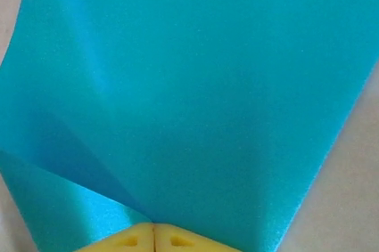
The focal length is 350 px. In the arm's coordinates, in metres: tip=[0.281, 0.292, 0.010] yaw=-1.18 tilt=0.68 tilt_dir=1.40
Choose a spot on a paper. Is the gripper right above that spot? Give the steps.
Paper: pixel (205, 53)
Going straight down, the gripper lands at: (155, 241)
Offset right in the picture ≈ 0.015 m
Offset up in the picture ≈ 0.049 m
Picture right, in the arm's axes = (cos(yaw), sin(yaw)) = (cos(-1.18), sin(-1.18)) = (0.381, -0.925)
Picture up, in the arm's axes = (-sin(yaw), cos(yaw)) = (0.925, 0.381)
Move = offset right × picture right + offset up × picture up = 0.015 × (0.381, -0.925) + 0.049 × (0.925, 0.381) = (0.051, 0.005) m
Target = tip + move = (0.281, 0.292) + (0.051, 0.005) = (0.332, 0.297) m
Length of the move = √(0.051² + 0.005²) = 0.051 m
Lined up (within 0.02 m)? 0.051 ≥ 0.02, so no
